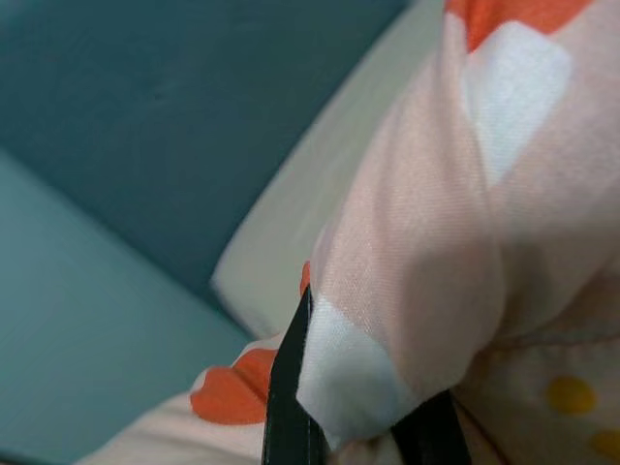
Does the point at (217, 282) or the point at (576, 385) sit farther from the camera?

the point at (217, 282)

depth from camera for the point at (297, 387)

about 6.5 centimetres

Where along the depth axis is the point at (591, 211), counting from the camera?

about 5.9 centimetres

